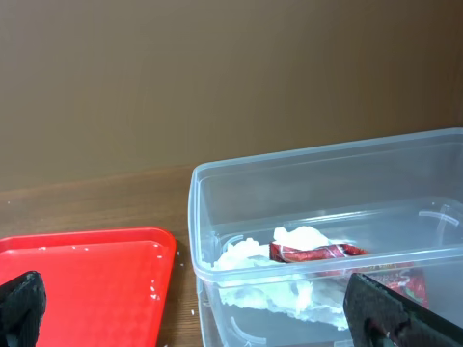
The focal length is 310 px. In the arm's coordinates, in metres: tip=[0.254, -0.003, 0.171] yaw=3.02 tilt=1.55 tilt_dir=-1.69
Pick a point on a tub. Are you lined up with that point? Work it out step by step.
Tub: at (207, 183)
Where the gripper would land if lowered straight down: below the picture
Offset right in the picture: about -0.003 m
Offset up in the picture: about 0.258 m
Picture right, in the arm's axes = (cos(yaw), sin(yaw)) = (cos(3.02), sin(3.02)) = (-0.993, 0.121)
Picture up, in the arm's axes = (-sin(yaw), cos(yaw)) = (-0.121, -0.993)
Move = offset right * picture right + offset up * picture up = -0.003 * (-0.993, 0.121) + 0.258 * (-0.121, -0.993) = (-0.028, -0.257) m
Goal = tip + move = (0.254, -0.003) + (-0.028, -0.257) = (0.226, -0.260) m
Length of the move = sqrt((-0.028)^2 + (-0.257)^2) = 0.259 m
Lined up (within 0.02 m)? 0.259 >= 0.02, so no
